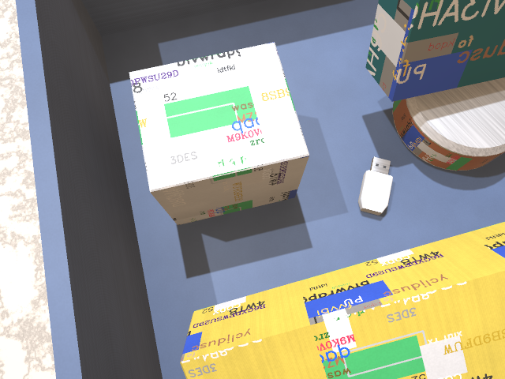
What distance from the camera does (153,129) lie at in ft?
0.70

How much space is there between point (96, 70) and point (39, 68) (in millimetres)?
104

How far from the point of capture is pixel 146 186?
286 mm

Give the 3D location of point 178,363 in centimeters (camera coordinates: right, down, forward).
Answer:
(-4.6, 10.8, 25.1)

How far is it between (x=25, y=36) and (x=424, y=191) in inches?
10.06

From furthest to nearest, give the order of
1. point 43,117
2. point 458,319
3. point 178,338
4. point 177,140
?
point 178,338 → point 177,140 → point 43,117 → point 458,319

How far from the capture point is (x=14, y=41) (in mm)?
1096

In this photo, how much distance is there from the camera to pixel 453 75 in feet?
0.80

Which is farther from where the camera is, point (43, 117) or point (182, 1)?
point (182, 1)

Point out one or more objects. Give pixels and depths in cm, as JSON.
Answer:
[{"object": "box", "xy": [219, 133], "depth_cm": 21.1}, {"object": "can", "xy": [454, 125], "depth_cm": 26.1}]

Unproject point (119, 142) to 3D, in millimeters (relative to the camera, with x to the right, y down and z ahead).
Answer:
(-97, -34, 294)

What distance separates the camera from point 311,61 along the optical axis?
31.6 centimetres

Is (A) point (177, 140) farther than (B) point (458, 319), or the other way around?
(A) point (177, 140)

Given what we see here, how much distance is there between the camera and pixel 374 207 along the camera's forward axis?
0.891 ft

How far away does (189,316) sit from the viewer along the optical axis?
0.852 ft

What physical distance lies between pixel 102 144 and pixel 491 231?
0.21 meters

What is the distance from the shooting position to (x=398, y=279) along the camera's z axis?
16.4 centimetres

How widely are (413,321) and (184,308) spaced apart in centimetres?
15.3
